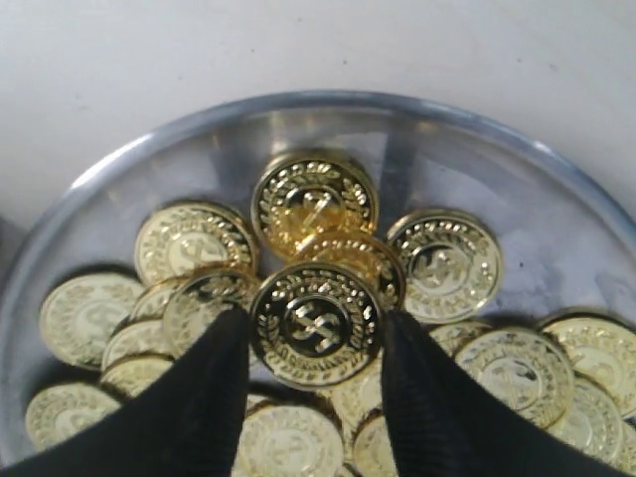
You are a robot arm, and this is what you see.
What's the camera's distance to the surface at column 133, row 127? 13 cm
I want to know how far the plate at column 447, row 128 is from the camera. 12 cm
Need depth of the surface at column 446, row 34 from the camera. 12 cm
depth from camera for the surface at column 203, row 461 8 cm
